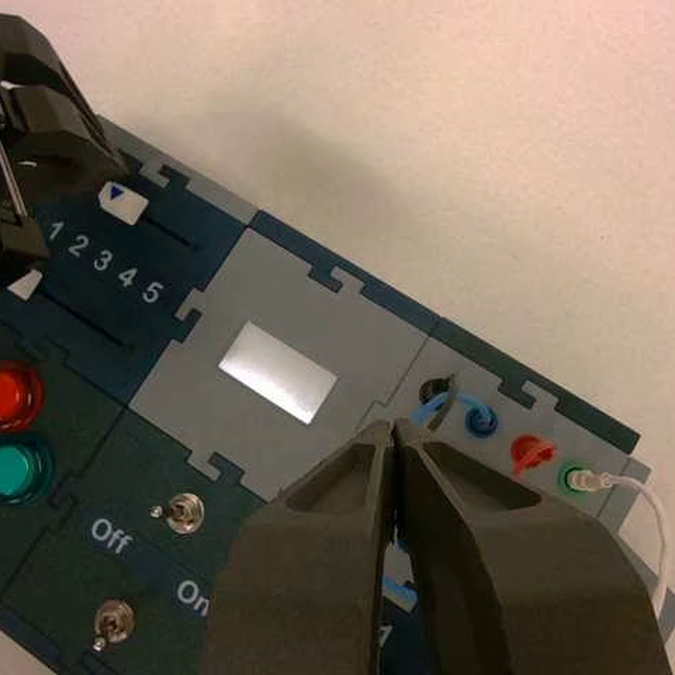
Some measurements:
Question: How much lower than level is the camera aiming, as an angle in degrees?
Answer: 79 degrees

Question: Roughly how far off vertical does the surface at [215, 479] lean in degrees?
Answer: 90 degrees

